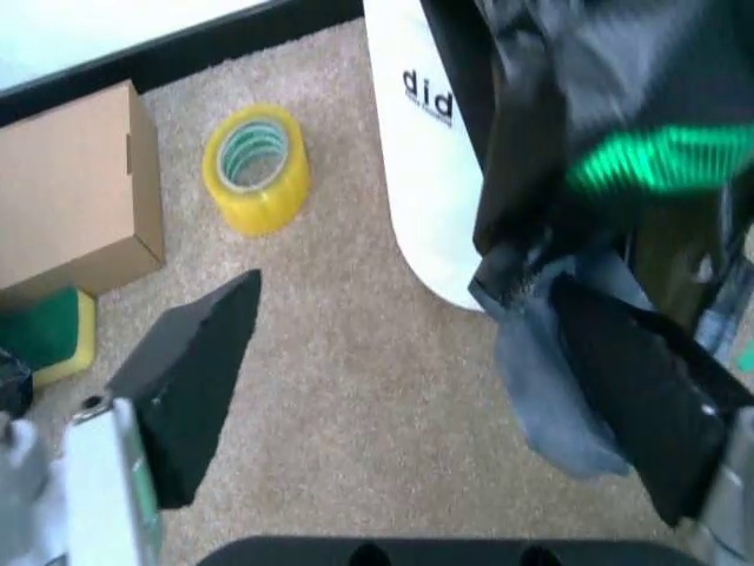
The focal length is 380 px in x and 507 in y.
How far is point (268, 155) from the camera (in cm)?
49.9
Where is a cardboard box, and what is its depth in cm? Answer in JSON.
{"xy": [79, 165], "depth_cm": 44.3}
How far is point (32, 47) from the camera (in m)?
0.492
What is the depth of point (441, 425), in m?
0.370
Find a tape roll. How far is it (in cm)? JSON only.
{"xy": [260, 130], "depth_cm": 47.6}
